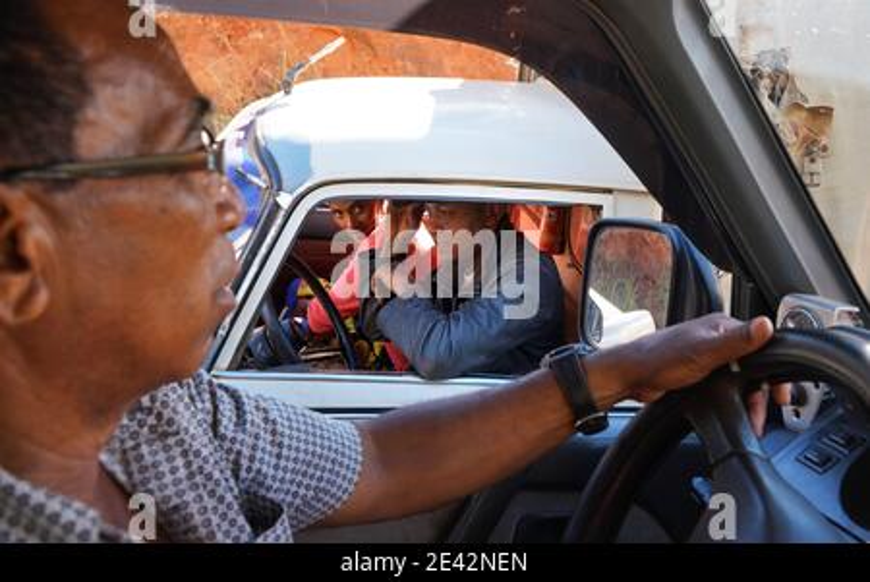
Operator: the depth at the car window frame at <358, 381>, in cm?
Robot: 312
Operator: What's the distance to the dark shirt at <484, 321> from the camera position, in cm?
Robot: 316
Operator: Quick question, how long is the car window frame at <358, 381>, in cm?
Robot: 86
